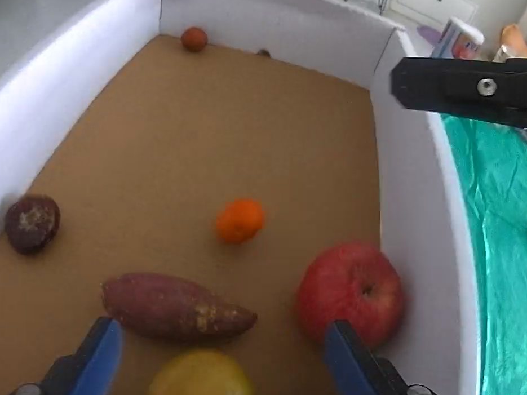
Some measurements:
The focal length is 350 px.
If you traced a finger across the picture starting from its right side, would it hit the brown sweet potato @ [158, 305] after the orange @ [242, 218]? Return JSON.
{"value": "yes"}

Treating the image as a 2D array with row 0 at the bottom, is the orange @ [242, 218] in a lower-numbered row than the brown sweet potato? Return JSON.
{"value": "no"}

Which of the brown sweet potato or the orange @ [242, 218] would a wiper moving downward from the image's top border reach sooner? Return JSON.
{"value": "the orange"}

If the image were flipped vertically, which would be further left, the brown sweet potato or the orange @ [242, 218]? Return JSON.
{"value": "the brown sweet potato"}

